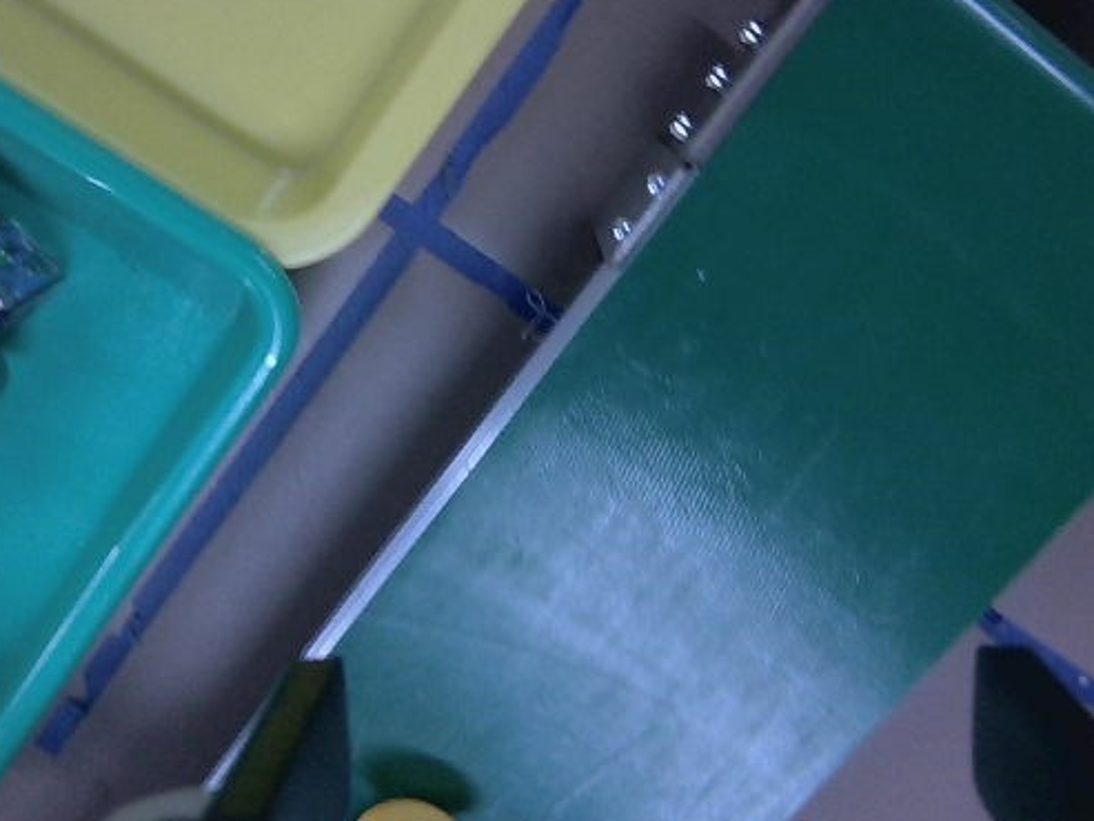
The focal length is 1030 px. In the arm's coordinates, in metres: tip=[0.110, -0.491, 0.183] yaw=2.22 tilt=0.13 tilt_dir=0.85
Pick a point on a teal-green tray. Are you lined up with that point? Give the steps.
Teal-green tray: at (152, 353)
Spot straight below the gripper: (609, 413)
Gap right in the picture ≈ -0.145 m
Gap up in the picture ≈ 0.003 m
Picture right, in the arm's axes = (cos(yaw), sin(yaw)) = (cos(2.22), sin(2.22)) = (-0.605, 0.797)
Picture up, in the arm's axes = (-sin(yaw), cos(yaw)) = (-0.797, -0.605)
Move = gap right × picture right + gap up × picture up = -0.145 × (-0.605, 0.797) + 0.003 × (-0.797, -0.605) = (0.085, -0.117) m
Goal = tip + move = (0.110, -0.491) + (0.085, -0.117) = (0.195, -0.608) m
Length of the move = √(0.085² + (-0.117)²) = 0.145 m
Lined up (within 0.02 m)? 0.145 ≥ 0.02, so no
